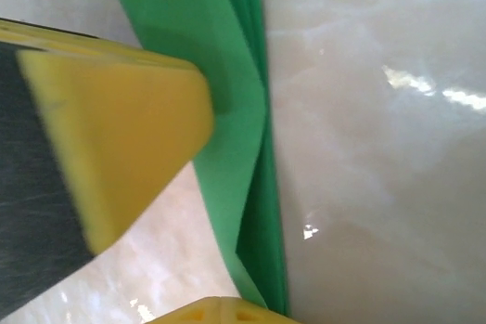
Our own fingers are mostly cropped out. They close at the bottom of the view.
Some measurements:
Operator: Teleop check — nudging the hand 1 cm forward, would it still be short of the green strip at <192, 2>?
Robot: yes
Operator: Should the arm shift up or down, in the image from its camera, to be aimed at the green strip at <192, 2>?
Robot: up
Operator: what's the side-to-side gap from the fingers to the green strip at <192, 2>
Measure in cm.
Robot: 0.7 to the left
